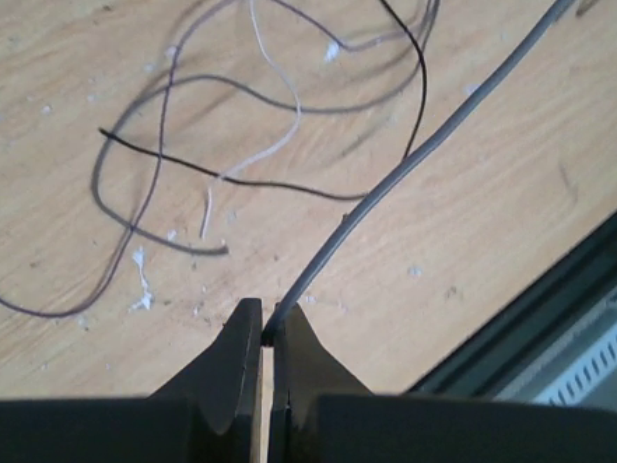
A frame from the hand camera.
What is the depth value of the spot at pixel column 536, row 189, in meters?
The spot at pixel column 536, row 189 sits about 0.45 m away.

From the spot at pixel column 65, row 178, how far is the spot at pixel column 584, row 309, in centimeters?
Roughly 44 cm.

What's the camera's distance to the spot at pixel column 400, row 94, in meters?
0.39 m.

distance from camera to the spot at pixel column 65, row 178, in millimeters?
Maybe 308 mm.

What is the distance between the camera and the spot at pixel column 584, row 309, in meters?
Roughly 0.49 m from the viewpoint.

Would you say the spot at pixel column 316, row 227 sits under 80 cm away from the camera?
Yep

